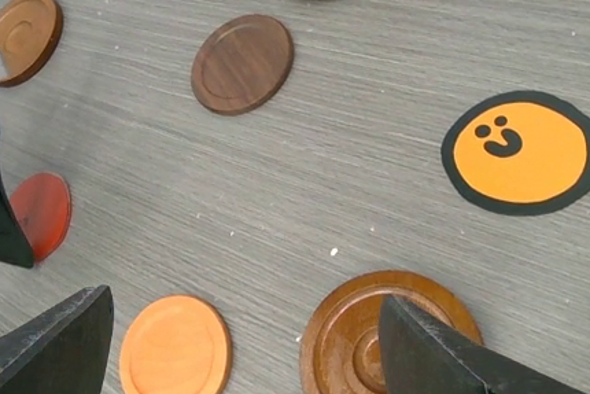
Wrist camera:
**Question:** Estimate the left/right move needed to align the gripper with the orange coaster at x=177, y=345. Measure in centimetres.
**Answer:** Maybe 5.0 centimetres left.

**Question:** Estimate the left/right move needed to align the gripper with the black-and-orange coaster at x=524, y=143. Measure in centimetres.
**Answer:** Maybe 16.9 centimetres right.

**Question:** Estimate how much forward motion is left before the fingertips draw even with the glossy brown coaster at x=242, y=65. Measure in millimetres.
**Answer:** Approximately 326 millimetres.

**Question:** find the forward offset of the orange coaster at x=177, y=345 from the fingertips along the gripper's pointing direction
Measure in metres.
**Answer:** That'd be 0.126 metres.

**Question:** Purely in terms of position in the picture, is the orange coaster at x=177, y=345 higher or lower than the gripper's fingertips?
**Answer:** The orange coaster at x=177, y=345 is lower in the picture.

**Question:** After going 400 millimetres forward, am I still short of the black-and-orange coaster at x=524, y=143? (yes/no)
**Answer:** no

